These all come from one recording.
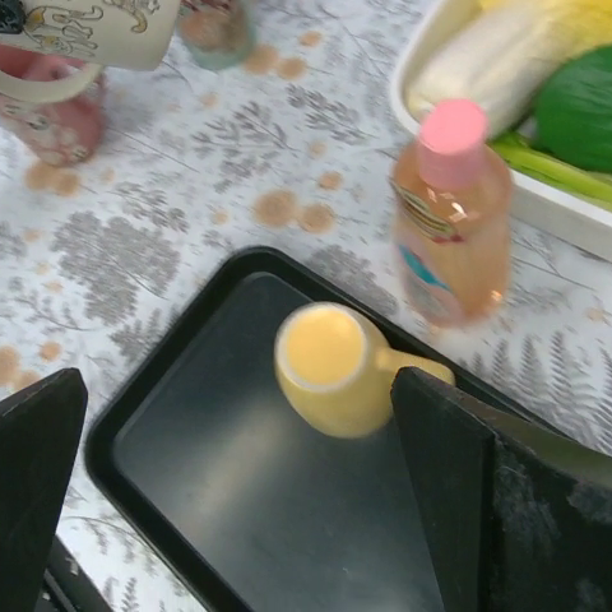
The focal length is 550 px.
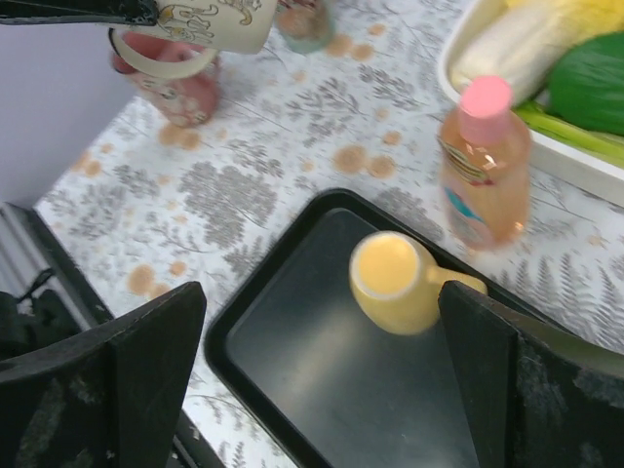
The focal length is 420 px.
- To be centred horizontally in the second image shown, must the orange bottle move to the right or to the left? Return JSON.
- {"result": "left"}
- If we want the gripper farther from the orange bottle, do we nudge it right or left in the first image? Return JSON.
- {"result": "left"}
